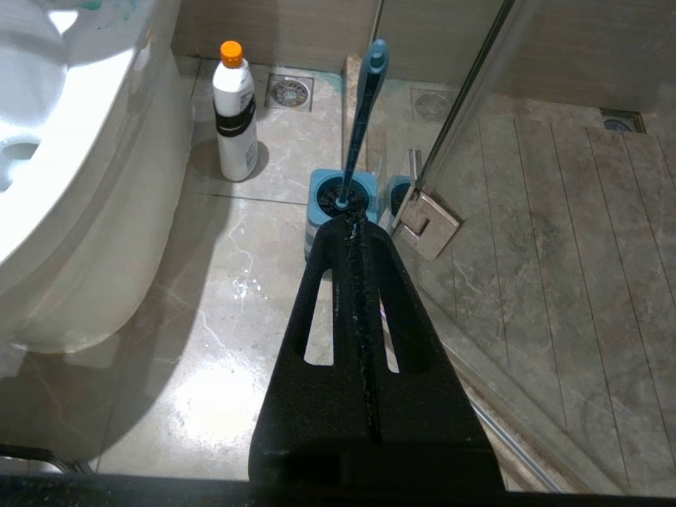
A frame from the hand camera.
sensor-to-surface at x=518, y=43 distance - 33.2cm.
measured depth of the surface at x=416, y=184 - 50.9cm.
the surface at x=53, y=427 range from camera - 64.2cm.
the surface at x=602, y=144 distance from lens - 34.2cm.
the surface at x=228, y=436 distance to camera - 67.4cm.
est. distance the surface at x=53, y=427 to the surface at x=416, y=184 - 62.5cm.
the surface at x=327, y=205 camera range - 69.5cm.
